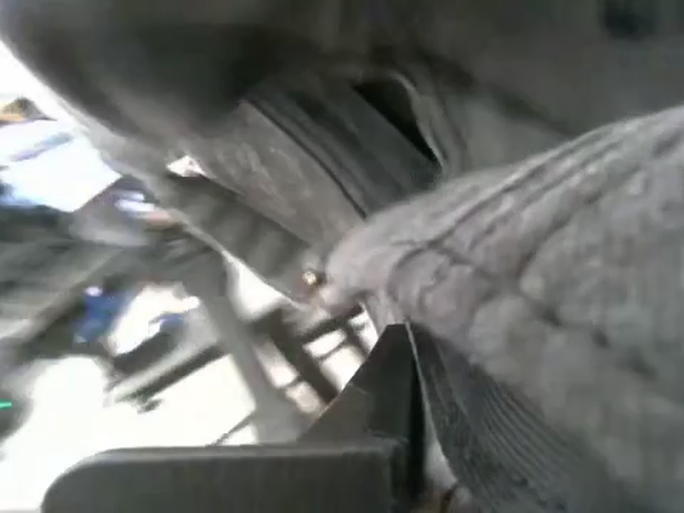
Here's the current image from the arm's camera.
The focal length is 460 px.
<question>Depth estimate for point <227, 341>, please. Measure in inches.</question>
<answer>Around 24.2 inches.</answer>
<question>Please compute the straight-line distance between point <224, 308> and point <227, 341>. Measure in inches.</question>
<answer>Around 1.7 inches.</answer>
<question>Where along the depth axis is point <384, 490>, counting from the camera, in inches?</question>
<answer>Around 1.4 inches.</answer>
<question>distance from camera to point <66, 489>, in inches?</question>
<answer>Around 1.5 inches.</answer>
